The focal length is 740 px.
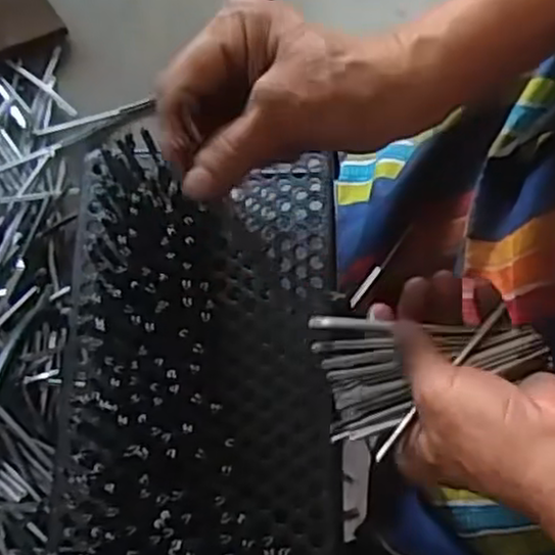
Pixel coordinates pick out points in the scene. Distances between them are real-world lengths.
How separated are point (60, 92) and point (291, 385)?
0.29 meters

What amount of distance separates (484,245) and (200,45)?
0.688 feet

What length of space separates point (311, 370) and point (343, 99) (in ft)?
0.50

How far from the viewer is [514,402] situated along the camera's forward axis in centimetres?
30.9

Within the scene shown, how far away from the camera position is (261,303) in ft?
1.32

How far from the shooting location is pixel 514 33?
319 mm

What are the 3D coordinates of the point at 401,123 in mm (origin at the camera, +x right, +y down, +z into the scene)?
(57, -71, 327)

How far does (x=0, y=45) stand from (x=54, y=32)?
0.123 feet

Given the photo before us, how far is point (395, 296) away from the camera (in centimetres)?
47.4

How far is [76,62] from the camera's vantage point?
0.55m

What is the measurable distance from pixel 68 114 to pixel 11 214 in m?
0.08

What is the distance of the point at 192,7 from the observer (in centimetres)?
54.5

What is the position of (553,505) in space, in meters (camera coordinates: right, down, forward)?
(0.109, 0.089, 0.287)

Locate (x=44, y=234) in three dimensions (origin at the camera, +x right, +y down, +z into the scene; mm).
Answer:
(-153, -30, 507)

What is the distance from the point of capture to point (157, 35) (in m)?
0.55

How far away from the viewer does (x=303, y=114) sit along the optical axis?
12.05 inches

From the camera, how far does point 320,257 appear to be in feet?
1.34
